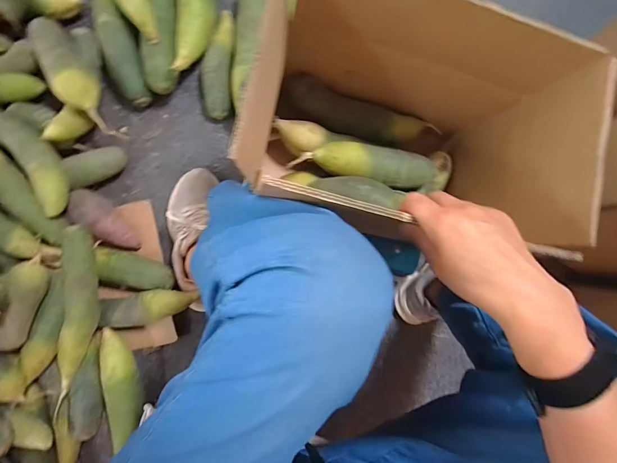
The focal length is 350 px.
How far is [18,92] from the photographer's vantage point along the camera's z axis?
60.0 cm

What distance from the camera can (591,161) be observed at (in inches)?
13.54

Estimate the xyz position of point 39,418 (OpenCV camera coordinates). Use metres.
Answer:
(-0.444, 0.308, 0.572)

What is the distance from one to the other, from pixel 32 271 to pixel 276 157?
0.399m

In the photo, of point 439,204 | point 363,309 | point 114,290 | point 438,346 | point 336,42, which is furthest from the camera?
point 438,346

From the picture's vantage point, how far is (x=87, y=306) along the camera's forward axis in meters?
0.548

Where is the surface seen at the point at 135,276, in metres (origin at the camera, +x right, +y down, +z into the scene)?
(-0.287, 0.074, 0.576)

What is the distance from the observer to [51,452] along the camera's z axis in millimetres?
577

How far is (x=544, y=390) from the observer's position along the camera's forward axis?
9.47 inches

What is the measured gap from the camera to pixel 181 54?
608 mm

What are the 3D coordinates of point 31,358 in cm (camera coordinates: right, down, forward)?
(-43.1, 19.8, 53.9)

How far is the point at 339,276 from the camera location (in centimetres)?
21.9

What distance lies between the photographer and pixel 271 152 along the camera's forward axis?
553 mm

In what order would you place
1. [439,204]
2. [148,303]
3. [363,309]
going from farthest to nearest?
[148,303] > [439,204] > [363,309]

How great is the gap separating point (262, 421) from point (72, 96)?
1.860 ft

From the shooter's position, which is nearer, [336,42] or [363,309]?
[363,309]

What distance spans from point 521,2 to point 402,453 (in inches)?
36.06

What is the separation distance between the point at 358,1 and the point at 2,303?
2.067ft

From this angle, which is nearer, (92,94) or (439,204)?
(439,204)

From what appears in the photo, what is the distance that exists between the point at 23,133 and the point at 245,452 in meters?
0.597

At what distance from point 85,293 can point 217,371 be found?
0.410 metres

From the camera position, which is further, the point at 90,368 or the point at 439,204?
the point at 90,368

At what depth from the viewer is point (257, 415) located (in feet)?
0.754
